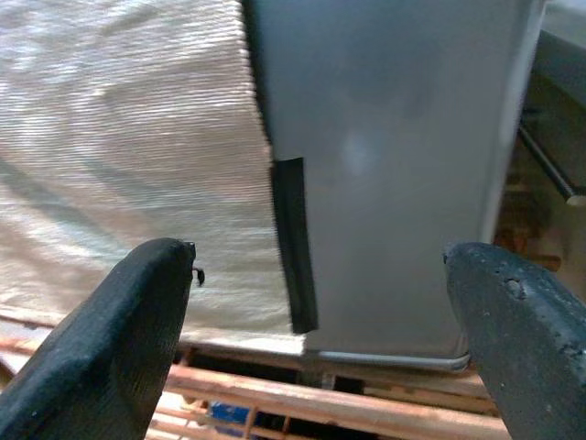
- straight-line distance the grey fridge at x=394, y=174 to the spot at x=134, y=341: 15.2 cm
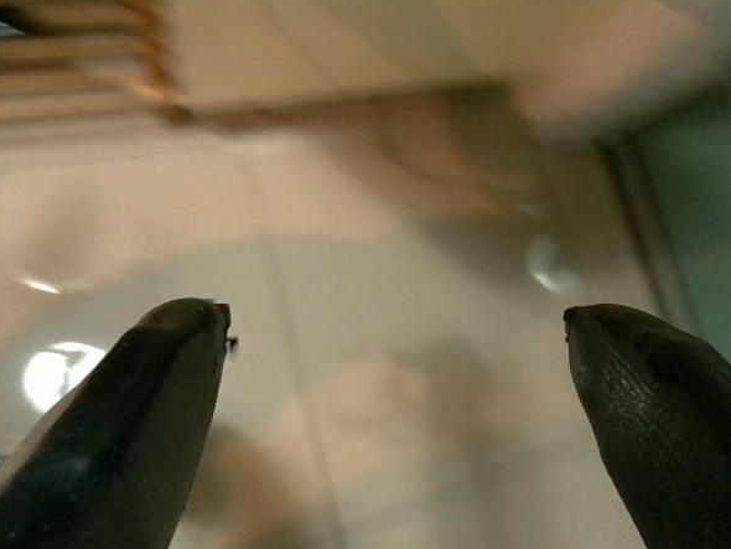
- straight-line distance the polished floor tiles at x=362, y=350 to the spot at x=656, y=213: 60.6 cm
